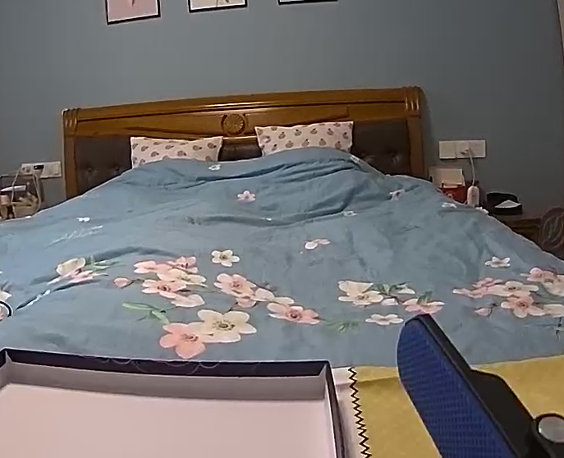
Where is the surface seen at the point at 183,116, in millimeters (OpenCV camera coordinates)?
(-470, -544, 2362)

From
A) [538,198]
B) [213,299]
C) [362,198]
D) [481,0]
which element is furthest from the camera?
[538,198]

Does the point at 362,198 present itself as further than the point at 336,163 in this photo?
No

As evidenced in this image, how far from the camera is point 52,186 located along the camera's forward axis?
8.323 feet

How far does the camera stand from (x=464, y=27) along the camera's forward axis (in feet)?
7.53

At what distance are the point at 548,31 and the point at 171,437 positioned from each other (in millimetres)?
2709

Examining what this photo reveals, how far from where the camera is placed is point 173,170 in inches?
83.24

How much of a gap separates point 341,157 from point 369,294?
1222 millimetres

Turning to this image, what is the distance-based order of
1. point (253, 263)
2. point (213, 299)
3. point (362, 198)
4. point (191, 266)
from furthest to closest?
point (362, 198)
point (253, 263)
point (191, 266)
point (213, 299)

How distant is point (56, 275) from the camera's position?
993mm

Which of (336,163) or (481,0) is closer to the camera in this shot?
(336,163)

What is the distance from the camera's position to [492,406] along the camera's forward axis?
0.08 metres

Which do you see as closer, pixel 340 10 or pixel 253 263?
pixel 253 263

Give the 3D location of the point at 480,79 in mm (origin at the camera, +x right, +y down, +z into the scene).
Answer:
(1030, -722, 2342)

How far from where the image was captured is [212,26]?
2349mm

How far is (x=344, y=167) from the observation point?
2044 mm

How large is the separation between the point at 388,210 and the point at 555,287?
765 millimetres

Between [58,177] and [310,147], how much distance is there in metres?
1.37

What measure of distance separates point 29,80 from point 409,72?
2020 millimetres

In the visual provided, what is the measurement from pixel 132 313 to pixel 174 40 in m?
2.00

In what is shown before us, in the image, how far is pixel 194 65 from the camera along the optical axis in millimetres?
2391

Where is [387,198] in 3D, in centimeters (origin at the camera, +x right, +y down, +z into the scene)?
(39.3, -10.8, 183.7)

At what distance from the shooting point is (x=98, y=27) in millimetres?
2368
